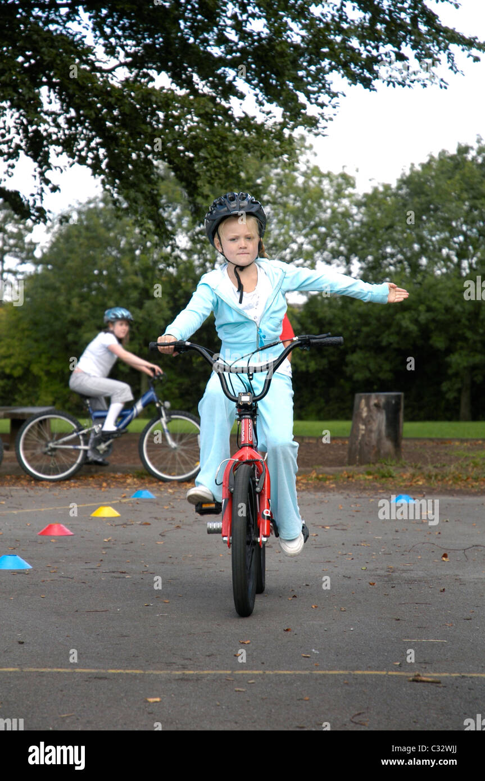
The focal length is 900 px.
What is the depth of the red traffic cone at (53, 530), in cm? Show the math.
Edge pixels: (38, 532), (72, 532)
True size ≈ 25.9 cm
Size in pixels = 72 − 38 = 34 px
Distance from the camera = focal length × true size ÷ size in pixels = 900 × 25.9 ÷ 34 = 685.6 cm
